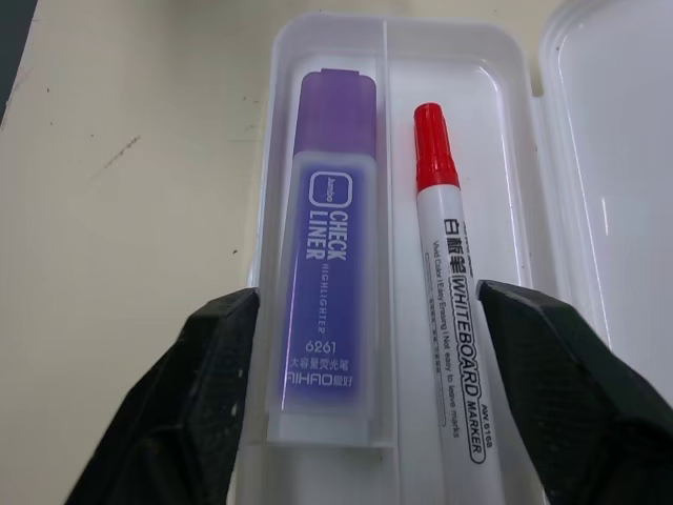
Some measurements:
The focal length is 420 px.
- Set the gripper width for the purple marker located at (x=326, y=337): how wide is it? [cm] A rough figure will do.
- Edge to edge, the purple marker located at (x=326, y=337) spans 3 cm.
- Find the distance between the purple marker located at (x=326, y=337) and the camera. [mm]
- Along the camera's viewing axis, the purple marker located at (x=326, y=337) is 108 mm out.
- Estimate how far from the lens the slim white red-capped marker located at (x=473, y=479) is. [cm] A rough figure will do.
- The camera sees the slim white red-capped marker located at (x=473, y=479) at a depth of 10 cm.
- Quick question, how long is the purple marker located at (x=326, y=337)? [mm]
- End to end, the purple marker located at (x=326, y=337) spans about 112 mm.
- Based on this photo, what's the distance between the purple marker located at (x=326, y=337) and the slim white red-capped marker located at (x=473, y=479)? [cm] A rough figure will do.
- distance from the purple marker located at (x=326, y=337) to the slim white red-capped marker located at (x=473, y=479) is roughly 5 cm
